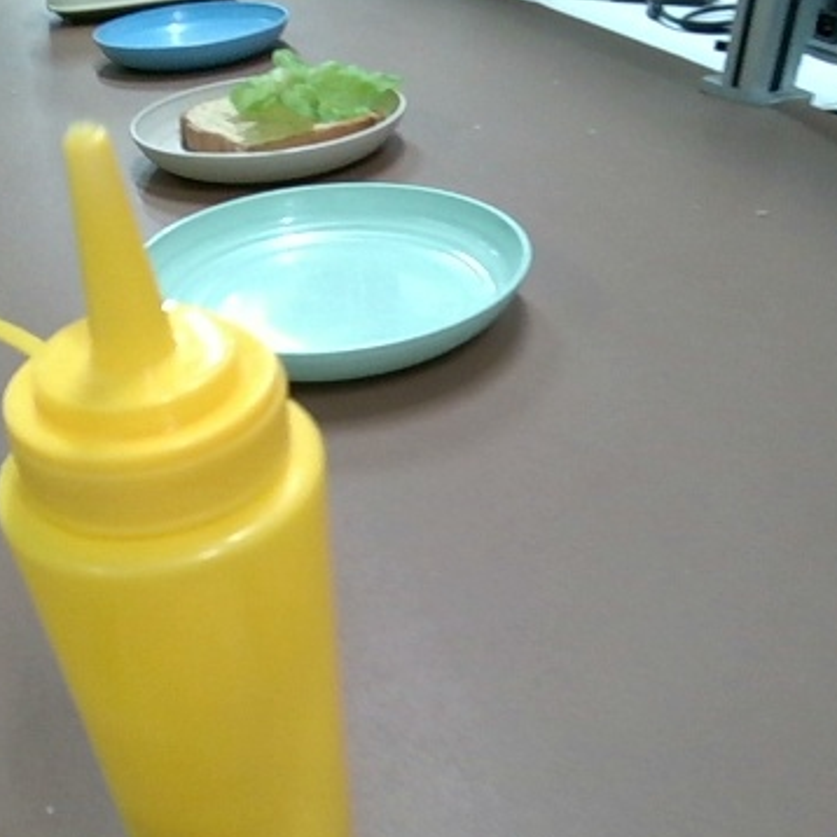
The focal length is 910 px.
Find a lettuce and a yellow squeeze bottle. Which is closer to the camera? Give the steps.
Lettuce: pixel (298, 94), depth ~ 61.3 cm
Yellow squeeze bottle: pixel (162, 475), depth ~ 10.5 cm
Depths: 10.5 < 61.3
Closer: yellow squeeze bottle
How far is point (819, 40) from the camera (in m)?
0.769
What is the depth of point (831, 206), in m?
0.513
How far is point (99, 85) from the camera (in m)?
0.855
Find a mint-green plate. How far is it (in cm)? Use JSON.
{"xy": [361, 277], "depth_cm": 47.0}
